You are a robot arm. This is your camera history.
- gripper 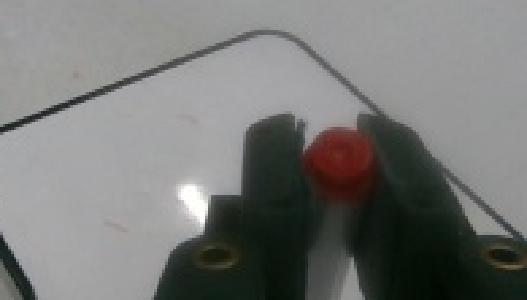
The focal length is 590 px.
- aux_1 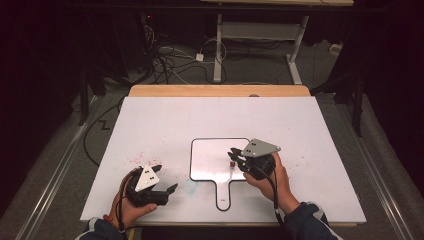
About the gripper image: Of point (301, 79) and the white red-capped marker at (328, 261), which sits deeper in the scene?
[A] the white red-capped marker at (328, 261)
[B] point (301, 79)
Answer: [B]
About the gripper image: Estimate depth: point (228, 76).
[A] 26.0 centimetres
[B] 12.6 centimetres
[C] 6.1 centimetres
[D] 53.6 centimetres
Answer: [A]
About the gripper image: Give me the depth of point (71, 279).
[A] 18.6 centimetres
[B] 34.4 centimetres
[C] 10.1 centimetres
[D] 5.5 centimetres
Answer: [A]
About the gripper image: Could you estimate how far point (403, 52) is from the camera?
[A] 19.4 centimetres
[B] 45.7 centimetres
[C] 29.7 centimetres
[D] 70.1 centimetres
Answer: [C]
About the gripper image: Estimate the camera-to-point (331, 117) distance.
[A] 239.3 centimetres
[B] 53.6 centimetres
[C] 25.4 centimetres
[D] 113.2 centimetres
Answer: [C]
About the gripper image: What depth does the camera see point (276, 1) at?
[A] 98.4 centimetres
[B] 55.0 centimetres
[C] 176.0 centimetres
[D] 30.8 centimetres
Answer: [D]
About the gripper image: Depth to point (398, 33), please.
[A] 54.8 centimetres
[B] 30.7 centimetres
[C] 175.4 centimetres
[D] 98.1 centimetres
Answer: [B]
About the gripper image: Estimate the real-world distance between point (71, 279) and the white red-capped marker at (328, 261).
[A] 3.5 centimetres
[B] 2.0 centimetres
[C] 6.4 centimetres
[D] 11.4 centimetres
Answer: [D]
